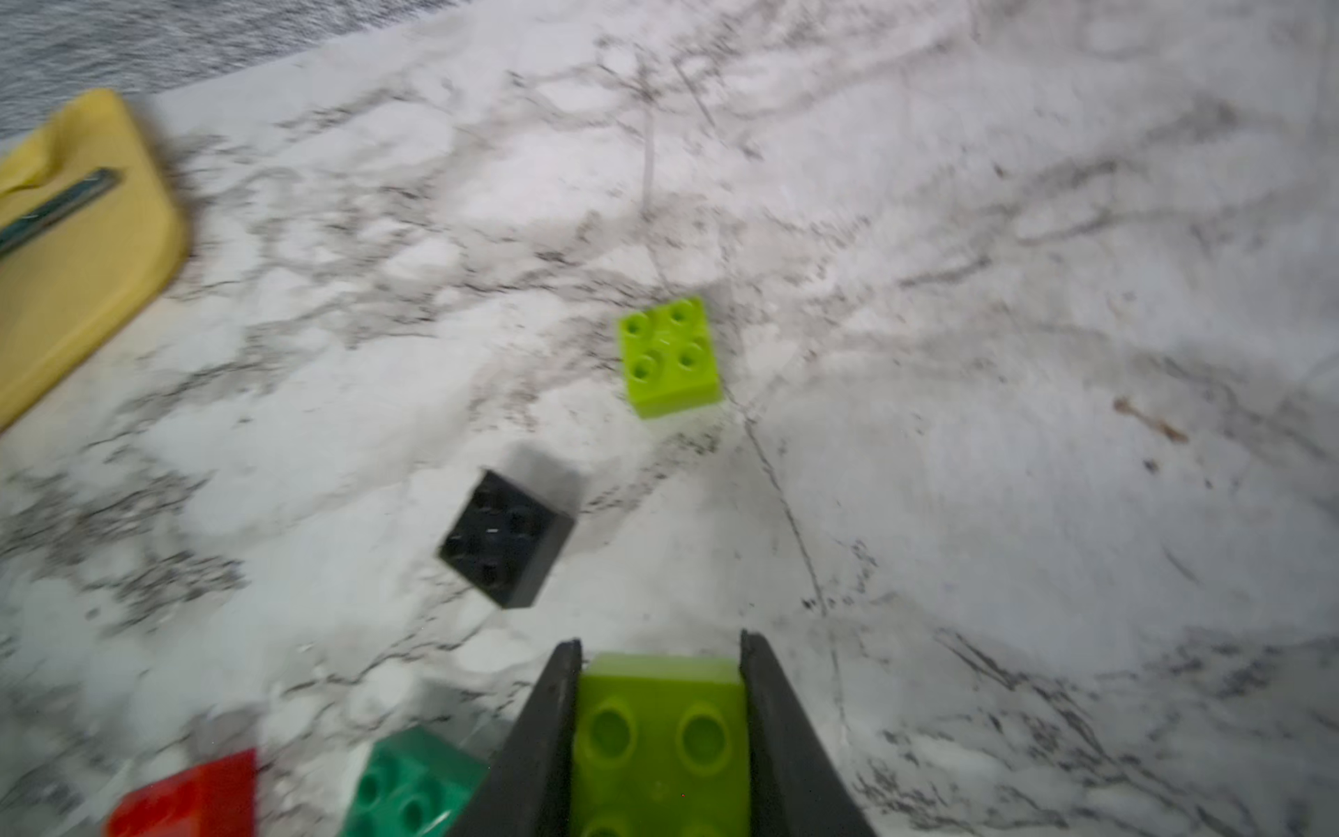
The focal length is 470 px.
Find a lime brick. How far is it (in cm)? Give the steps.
Pixel: (662, 722)
Edges: (573, 745), (747, 745)
Apparent span = 747 − 573 = 174 px
Real span ≈ 2.8 cm
Depth = focal length × real span / apparent span = 470 × 2.8 / 174 = 7.6 cm
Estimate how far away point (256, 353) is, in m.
0.233
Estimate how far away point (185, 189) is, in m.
0.296
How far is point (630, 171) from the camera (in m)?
0.217
